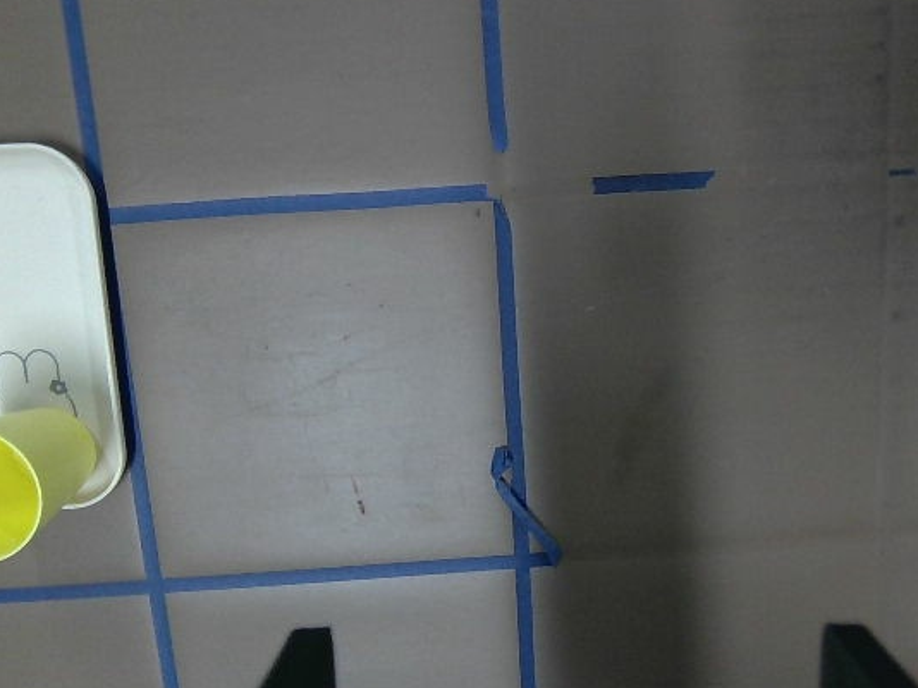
In 3D, how far are the fingertips from the cup?
a: 58 cm b: 88 cm c: 38 cm
Answer:
c: 38 cm
